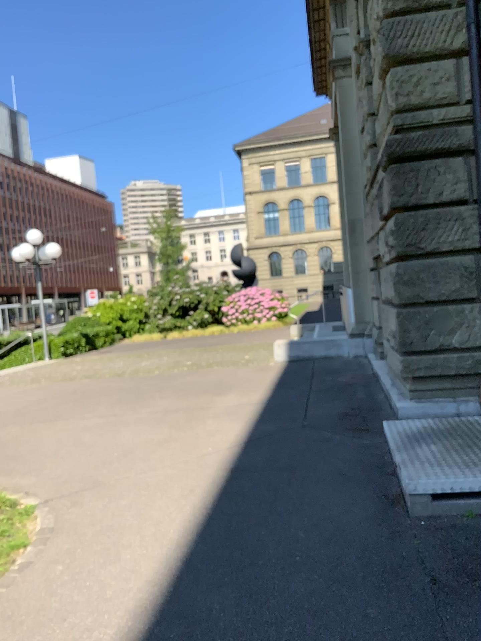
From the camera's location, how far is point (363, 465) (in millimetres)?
4320

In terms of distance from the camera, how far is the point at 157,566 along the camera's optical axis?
3.13 metres

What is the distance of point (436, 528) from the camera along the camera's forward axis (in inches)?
128

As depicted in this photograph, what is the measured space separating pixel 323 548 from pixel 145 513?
4.51ft

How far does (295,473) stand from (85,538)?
1.67 meters

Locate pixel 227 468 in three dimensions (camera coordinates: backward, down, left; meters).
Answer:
(-4.61, 1.32, 0.10)

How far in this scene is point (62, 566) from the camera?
3.23 meters

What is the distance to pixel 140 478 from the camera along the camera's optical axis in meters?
4.52

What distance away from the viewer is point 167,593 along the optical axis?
2855 millimetres

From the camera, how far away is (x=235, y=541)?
334cm

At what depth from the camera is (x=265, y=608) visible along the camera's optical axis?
2637 millimetres

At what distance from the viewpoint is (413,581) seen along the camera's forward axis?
2.73 meters

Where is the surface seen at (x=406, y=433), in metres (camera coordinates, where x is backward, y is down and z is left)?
(-4.27, 0.95, -1.31)

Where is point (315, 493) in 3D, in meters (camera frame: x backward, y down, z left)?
(-3.91, 1.30, -0.55)
